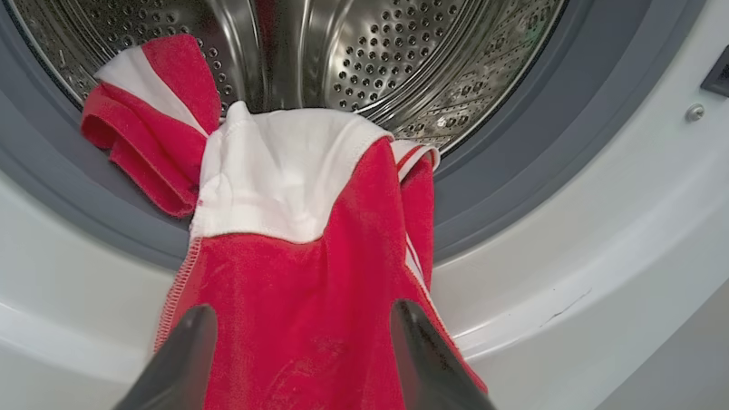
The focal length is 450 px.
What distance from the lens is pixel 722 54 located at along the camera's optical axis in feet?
0.702

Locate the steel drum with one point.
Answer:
(389, 13)

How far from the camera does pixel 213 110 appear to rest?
256 millimetres

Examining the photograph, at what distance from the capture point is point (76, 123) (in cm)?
21.6

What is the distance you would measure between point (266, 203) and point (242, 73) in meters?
0.362

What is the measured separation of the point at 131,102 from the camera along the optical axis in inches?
9.02

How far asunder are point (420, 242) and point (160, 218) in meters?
0.130

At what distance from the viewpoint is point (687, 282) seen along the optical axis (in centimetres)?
28.4

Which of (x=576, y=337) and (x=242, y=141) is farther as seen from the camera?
(x=576, y=337)

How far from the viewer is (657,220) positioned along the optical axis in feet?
0.845

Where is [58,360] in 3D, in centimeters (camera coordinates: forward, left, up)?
(22.6, 17.2, -8.7)

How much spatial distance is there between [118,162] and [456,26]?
40.0cm

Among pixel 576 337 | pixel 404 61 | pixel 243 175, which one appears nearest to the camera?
pixel 243 175

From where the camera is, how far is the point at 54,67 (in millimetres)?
230

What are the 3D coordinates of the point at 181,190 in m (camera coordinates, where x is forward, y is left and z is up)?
(0.233, 0.099, 0.008)

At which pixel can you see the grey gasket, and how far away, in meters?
(7, 149), 0.172 meters

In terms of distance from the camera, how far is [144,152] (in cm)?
22.1

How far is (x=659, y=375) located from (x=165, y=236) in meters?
0.850

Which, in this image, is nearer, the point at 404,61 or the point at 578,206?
the point at 578,206
